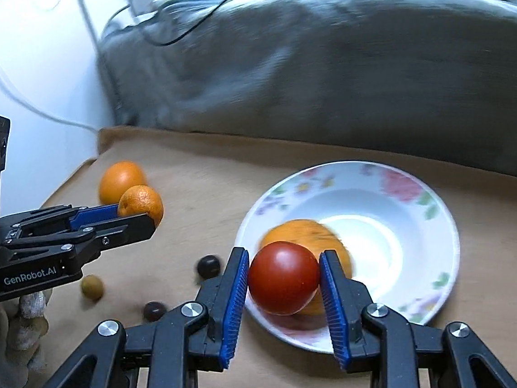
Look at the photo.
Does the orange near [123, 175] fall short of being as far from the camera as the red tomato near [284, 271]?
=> no
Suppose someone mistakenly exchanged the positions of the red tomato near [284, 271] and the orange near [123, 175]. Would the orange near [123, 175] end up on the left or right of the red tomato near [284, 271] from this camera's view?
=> right
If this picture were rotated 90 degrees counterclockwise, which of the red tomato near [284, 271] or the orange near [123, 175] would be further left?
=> the orange
